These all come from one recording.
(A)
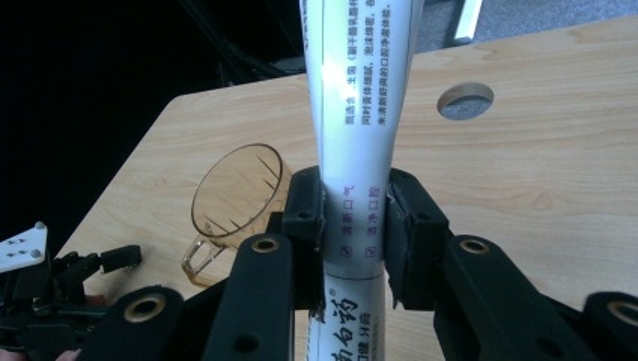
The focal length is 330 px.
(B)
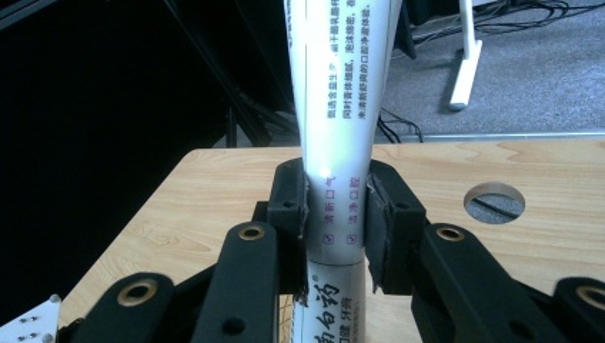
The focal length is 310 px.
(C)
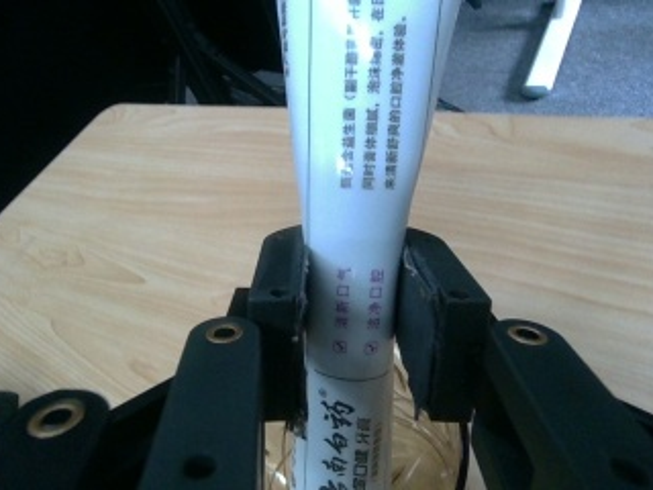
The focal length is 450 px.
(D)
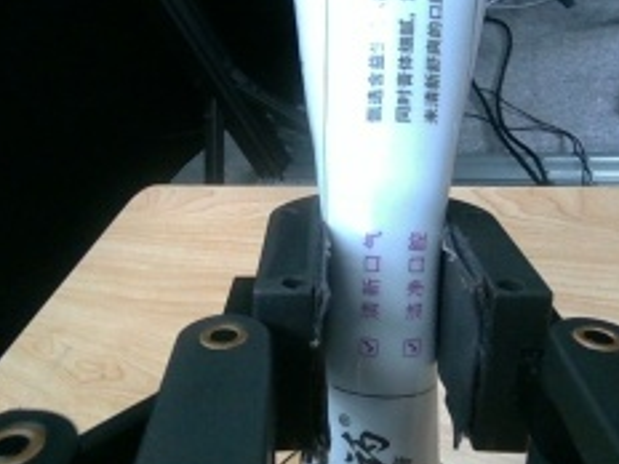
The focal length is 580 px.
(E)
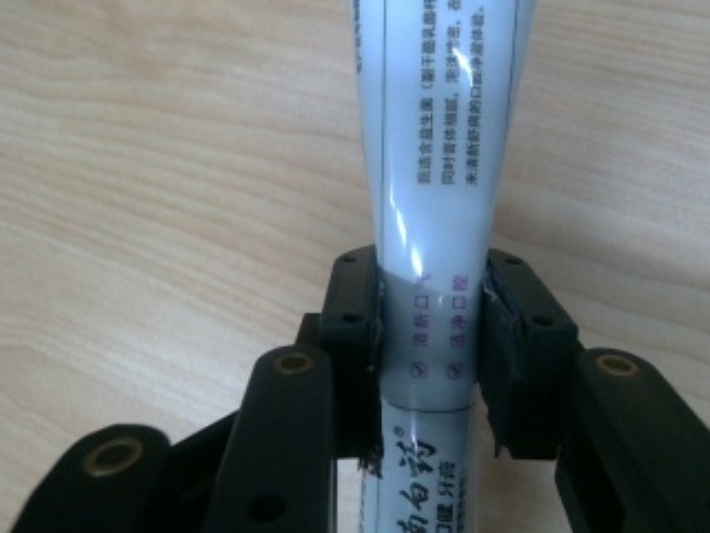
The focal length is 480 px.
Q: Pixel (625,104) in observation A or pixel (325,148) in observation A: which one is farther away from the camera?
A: pixel (625,104) in observation A
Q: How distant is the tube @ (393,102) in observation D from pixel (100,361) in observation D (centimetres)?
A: 42.6 cm
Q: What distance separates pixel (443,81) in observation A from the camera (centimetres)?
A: 33.9 cm
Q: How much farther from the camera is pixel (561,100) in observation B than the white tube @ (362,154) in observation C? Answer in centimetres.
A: 101.0 cm
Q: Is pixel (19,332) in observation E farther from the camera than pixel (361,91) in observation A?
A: yes
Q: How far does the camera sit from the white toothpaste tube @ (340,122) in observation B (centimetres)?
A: 8.3 cm
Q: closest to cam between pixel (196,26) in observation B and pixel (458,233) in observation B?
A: pixel (458,233) in observation B
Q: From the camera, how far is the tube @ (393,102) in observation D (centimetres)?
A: 8.1 cm
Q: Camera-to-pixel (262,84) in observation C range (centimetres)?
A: 136.8 cm
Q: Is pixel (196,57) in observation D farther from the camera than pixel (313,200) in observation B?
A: yes
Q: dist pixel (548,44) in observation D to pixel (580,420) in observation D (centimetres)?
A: 165.8 cm
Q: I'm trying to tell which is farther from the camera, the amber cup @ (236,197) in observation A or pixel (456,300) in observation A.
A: the amber cup @ (236,197) in observation A
